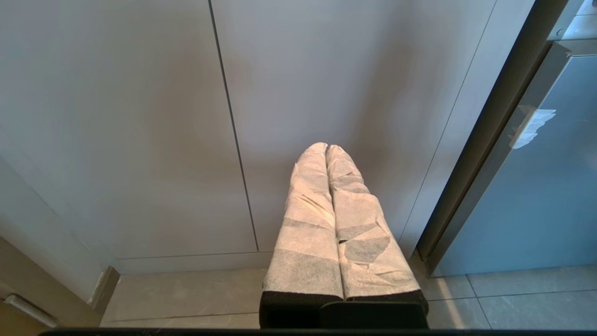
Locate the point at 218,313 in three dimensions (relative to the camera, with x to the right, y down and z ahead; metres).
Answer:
(-0.236, 0.440, 0.933)

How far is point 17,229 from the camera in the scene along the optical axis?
2.077ft

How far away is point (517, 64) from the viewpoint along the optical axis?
57.7 centimetres

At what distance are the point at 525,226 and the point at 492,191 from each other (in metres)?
0.229

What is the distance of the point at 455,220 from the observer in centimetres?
82.8

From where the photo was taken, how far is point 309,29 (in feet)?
1.616

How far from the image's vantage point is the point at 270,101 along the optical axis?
0.583 m

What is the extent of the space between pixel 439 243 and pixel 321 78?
2.160ft

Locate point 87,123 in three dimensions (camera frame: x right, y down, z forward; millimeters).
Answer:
(-394, -86, 579)

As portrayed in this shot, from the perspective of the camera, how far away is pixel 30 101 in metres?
0.536

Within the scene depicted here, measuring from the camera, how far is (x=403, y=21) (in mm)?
493

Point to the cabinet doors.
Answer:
(224,117)

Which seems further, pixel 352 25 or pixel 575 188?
pixel 575 188

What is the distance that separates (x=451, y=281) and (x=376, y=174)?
0.547 metres

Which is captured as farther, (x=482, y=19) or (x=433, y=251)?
(x=433, y=251)

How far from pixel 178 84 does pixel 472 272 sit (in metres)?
1.042

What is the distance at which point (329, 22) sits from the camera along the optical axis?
0.486 meters
